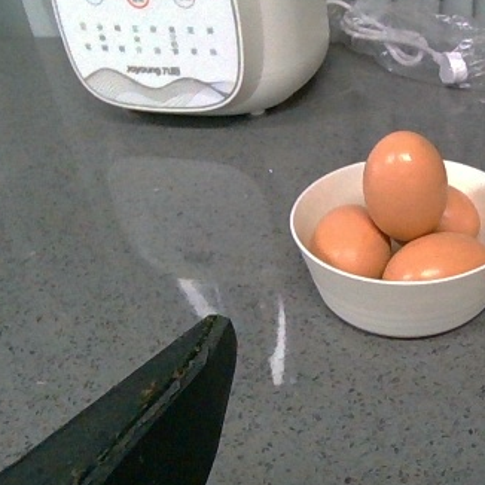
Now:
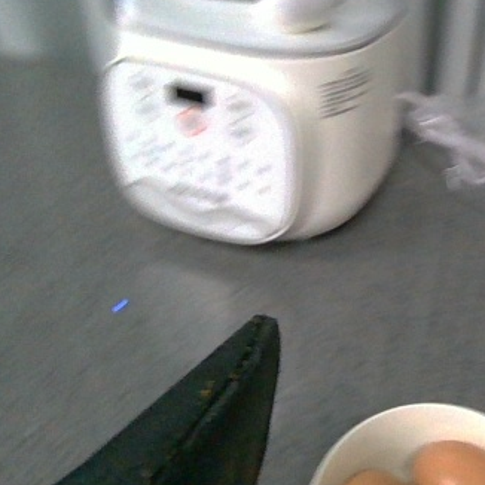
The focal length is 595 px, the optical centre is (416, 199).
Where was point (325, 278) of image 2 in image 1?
[282, 136]
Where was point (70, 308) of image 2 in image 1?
[48, 181]
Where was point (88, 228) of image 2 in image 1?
[52, 133]
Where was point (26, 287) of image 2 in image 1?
[1, 174]
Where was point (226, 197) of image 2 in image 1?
[179, 66]
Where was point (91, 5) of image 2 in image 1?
out of view
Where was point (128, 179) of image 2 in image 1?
[85, 71]
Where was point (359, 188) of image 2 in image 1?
[301, 56]
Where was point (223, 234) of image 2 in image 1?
[183, 106]
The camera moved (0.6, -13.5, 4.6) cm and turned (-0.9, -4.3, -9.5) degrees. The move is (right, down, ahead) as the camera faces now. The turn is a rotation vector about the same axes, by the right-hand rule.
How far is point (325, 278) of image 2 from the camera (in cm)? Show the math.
In image 1: (282, 136)
Lens distortion: small
With the camera's turn undone = (282, 136) rotated by (0.9, 4.3, 9.5) degrees = (341, 110)
Disparity in y = 110 - 278 = -168 px
Pixels from centre = 110 - 199 = -89 px
Depth = (focal length · move down - pixels from centre · move ahead) / disparity = (595 · (-13.5) - (-89) · 4.6) / (-168) = (-8032.5 - (-409.4)) / (-168) = -7623.1 / (-168) = 45.4 cm
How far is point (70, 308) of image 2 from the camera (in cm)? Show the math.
In image 1: (48, 181)
Lens distortion: small
With the camera's turn undone = (48, 181) rotated by (0.9, 4.3, 9.5) degrees = (115, 118)
Disparity in y = 118 - 308 = -190 px
Pixels from centre = 118 - 199 = -81 px
Depth = (focal length · move down - pixels from centre · move ahead) / disparity = (595 · (-13.5) - (-81) · 4.6) / (-190) = (-8032.5 - (-372.6)) / (-190) = -7659.9 / (-190) = 40.3 cm
